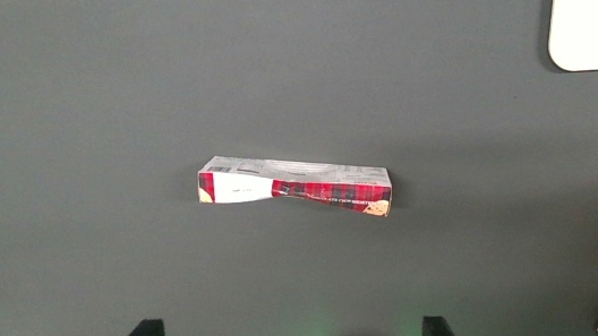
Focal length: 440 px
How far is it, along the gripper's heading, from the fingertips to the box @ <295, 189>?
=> ~14.4 in.
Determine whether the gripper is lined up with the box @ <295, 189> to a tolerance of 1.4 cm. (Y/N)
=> N.
